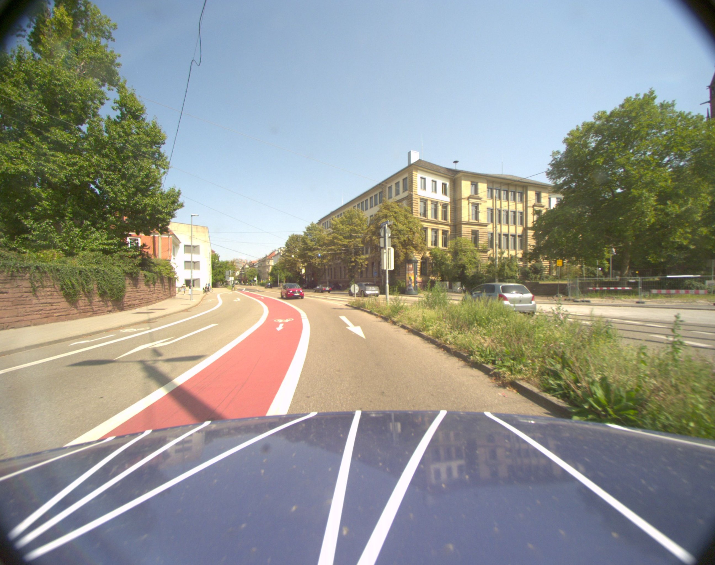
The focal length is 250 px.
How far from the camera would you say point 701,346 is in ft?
21.1

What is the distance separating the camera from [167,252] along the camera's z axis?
3143 centimetres

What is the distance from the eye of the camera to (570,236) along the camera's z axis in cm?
2772

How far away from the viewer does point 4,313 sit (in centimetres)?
891

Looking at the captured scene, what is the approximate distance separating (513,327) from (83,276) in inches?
691

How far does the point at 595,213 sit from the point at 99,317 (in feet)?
143

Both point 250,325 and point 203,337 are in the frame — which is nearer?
point 203,337

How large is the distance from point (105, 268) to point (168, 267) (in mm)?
14100

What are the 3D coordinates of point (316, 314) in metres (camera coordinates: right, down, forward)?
(-2.31, 1.57, 13.71)

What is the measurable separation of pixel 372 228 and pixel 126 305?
968 inches

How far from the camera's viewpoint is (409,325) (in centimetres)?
838

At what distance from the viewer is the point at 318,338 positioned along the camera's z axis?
774 centimetres

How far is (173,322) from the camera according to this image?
12.3 m

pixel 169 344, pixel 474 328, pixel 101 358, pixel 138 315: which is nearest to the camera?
pixel 474 328

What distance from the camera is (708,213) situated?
24560 millimetres

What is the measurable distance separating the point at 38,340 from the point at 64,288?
3.94m

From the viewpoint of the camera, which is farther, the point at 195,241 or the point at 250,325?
the point at 195,241

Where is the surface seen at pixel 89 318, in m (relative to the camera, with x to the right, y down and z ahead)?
(-13.16, 1.60, 12.26)

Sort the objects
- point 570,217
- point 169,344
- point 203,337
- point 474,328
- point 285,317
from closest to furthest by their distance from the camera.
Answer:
point 474,328, point 169,344, point 203,337, point 285,317, point 570,217

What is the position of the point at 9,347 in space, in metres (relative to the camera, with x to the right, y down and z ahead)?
(-10.16, 1.81, 7.31)

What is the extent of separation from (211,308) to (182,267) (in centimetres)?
4054

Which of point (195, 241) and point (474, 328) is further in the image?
point (195, 241)

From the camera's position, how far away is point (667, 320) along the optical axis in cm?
1068
